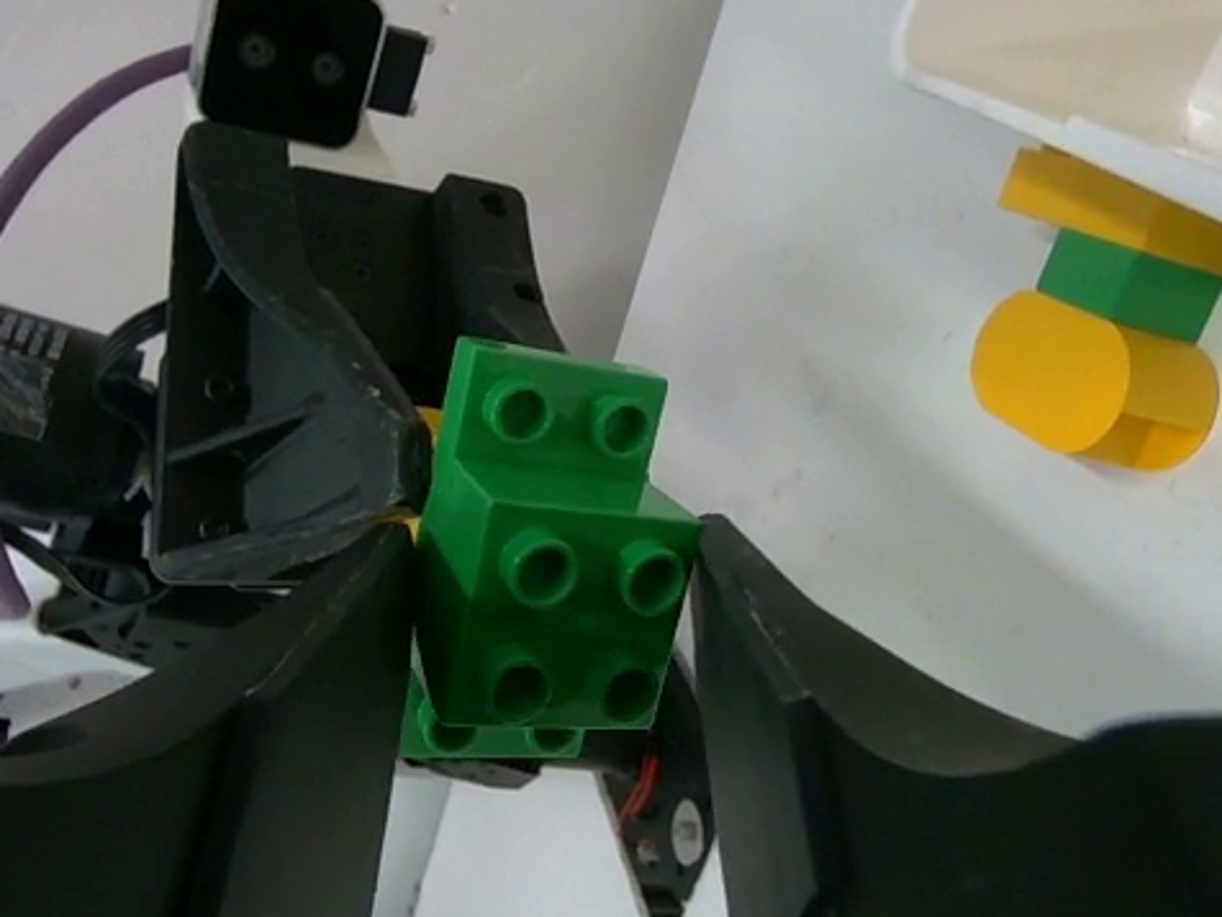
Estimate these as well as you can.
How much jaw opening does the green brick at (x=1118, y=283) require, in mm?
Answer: 18 mm
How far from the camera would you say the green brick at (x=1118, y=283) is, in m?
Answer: 0.263 m
